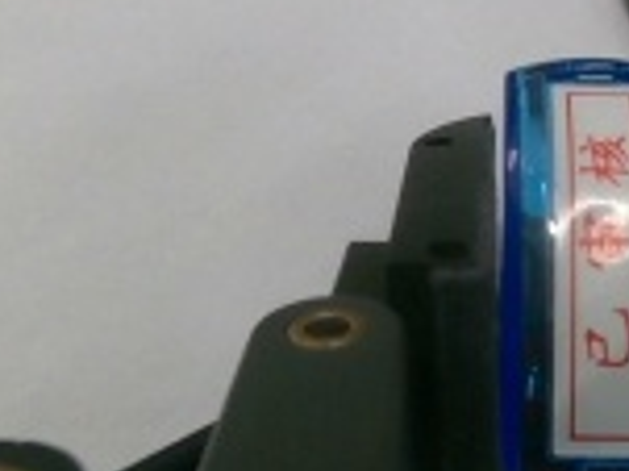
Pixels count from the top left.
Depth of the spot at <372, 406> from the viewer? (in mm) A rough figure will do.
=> 70mm.
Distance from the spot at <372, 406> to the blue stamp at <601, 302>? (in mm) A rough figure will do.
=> 34mm.
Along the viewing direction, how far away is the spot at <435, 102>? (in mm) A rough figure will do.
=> 212mm.
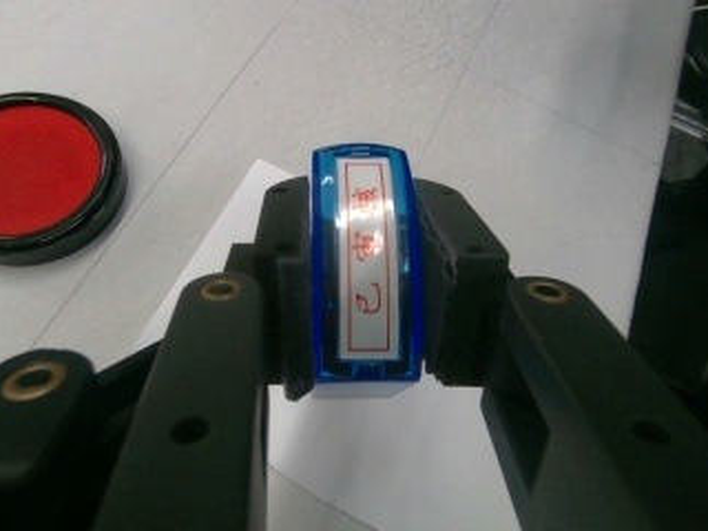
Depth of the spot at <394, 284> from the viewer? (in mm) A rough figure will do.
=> 94mm.
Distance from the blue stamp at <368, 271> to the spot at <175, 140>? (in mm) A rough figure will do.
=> 136mm.
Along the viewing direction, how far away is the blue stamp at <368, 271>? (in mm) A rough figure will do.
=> 93mm.
